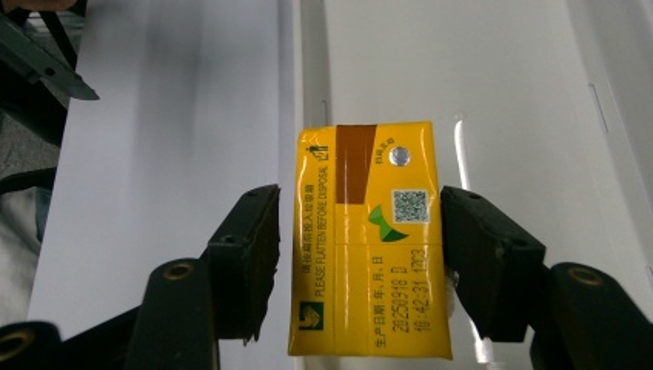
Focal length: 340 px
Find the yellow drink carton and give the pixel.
x=368, y=239
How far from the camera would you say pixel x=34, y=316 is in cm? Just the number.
19.4
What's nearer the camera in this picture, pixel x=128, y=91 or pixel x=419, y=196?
pixel x=419, y=196
